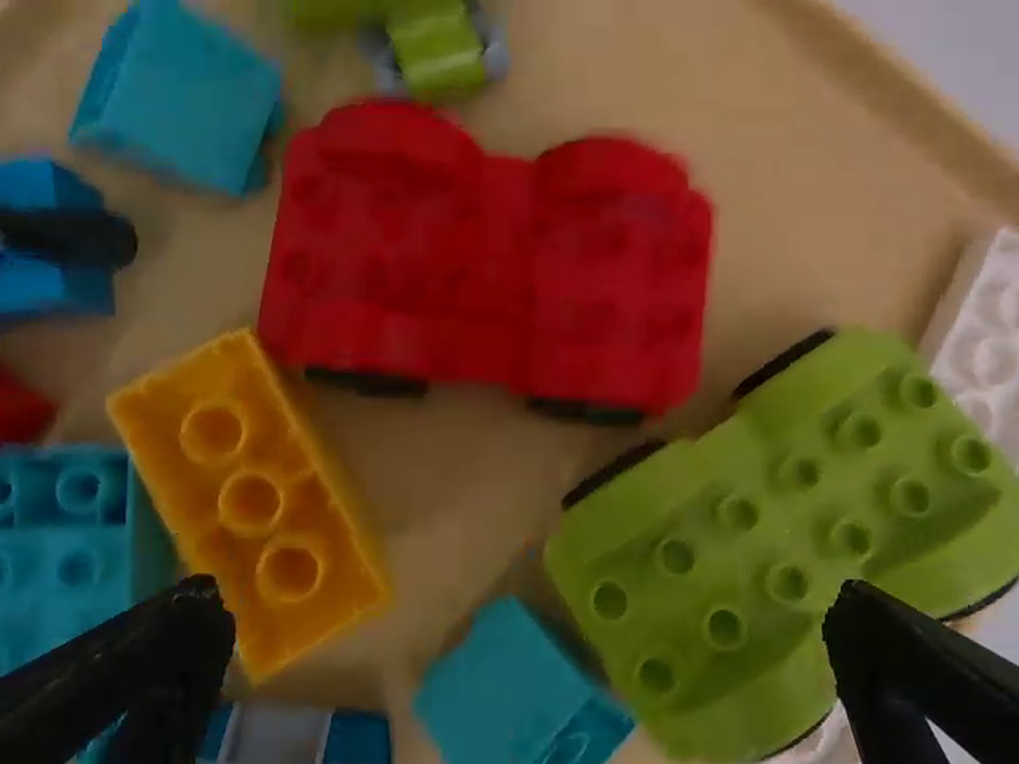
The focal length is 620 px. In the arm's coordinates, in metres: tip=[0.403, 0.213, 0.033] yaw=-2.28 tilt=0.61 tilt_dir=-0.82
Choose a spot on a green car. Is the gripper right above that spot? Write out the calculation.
Green car: at (765, 559)
Spot straight below the gripper: (509, 565)
Error right in the image ≈ 0.050 m
Error up in the image ≈ 0.005 m
Image right, in the arm's axes = (cos(yaw), sin(yaw)) = (cos(-2.28), sin(-2.28)) = (-0.651, -0.759)
Image up, in the arm's axes = (-sin(yaw), cos(yaw)) = (0.759, -0.651)
Move = error right · image right + error up · image up = 0.050 · (-0.651, -0.759) + 0.005 · (0.759, -0.651) = (-0.029, -0.041) m
New position = tip + move = (0.403, 0.213) + (-0.029, -0.041) = (0.374, 0.172) m
Distance to move = √((-0.029)² + (-0.041)²) = 0.050 m
Lined up (within 0.02 m)? 0.050 ≥ 0.02, so no
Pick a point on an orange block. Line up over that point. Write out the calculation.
Orange block: at (247, 502)
Spot straight below the gripper: (509, 565)
Error right in the image ≈ -0.055 m
Error up in the image ≈ 0.016 m
Image right, in the arm's axes = (cos(yaw), sin(yaw)) = (cos(-2.28), sin(-2.28)) = (-0.651, -0.759)
Image up, in the arm's axes = (-sin(yaw), cos(yaw)) = (0.759, -0.651)
Move = error right · image right + error up · image up = -0.055 · (-0.651, -0.759) + 0.016 · (0.759, -0.651) = (0.048, 0.031) m
New position = tip + move = (0.403, 0.213) + (0.048, 0.031) = (0.451, 0.244) m
Distance to move = √(0.048² + 0.031²) = 0.057 m
Lined up to begin with (within 0.02 m)? 0.057 ≥ 0.02, so no
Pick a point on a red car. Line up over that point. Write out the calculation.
Red car: at (486, 265)
Spot straight below the gripper: (509, 565)
Error right in the image ≈ -0.006 m
Error up in the image ≈ 0.065 m
Image right, in the arm's axes = (cos(yaw), sin(yaw)) = (cos(-2.28), sin(-2.28)) = (-0.651, -0.759)
Image up, in the arm's axes = (-sin(yaw), cos(yaw)) = (0.759, -0.651)
Move = error right · image right + error up · image up = -0.006 · (-0.651, -0.759) + 0.065 · (0.759, -0.651) = (0.053, -0.038) m
New position = tip + move = (0.403, 0.213) + (0.053, -0.038) = (0.456, 0.175) m
Distance to move = √(0.053² + (-0.038)²) = 0.065 m
Lined up to begin with (within 0.02 m)? 0.065 ≥ 0.02, so no
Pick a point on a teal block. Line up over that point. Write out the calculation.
Teal block: at (64, 535)
Spot straight below the gripper: (509, 565)
Error right in the image ≈ -0.090 m
Error up in the image ≈ 0.010 m
Image right, in the arm's axes = (cos(yaw), sin(yaw)) = (cos(-2.28), sin(-2.28)) = (-0.651, -0.759)
Image up, in the arm's axes = (-sin(yaw), cos(yaw)) = (0.759, -0.651)
Move = error right · image right + error up · image up = -0.090 · (-0.651, -0.759) + 0.010 · (0.759, -0.651) = (0.066, 0.062) m
New position = tip + move = (0.403, 0.213) + (0.066, 0.062) = (0.469, 0.275) m
Distance to move = √(0.066² + 0.062²) = 0.091 m
Lined up to begin with (within 0.02 m)? 0.091 ≥ 0.02, so no
